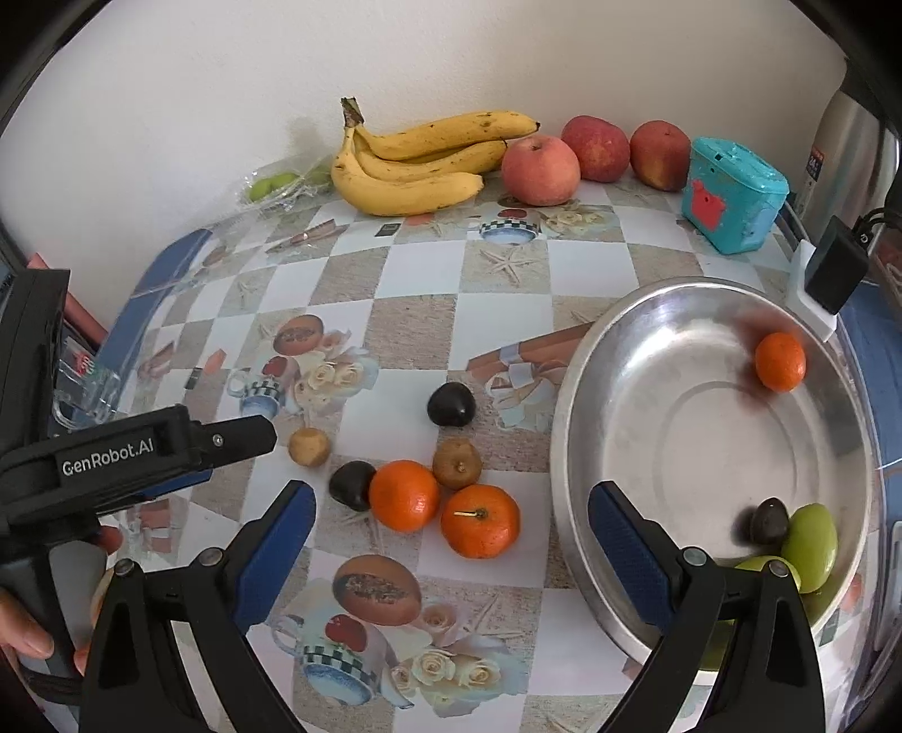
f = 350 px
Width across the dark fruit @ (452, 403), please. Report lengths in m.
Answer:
0.026
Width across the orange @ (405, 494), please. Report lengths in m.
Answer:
0.035
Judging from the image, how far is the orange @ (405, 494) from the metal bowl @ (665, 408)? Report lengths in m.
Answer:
0.153
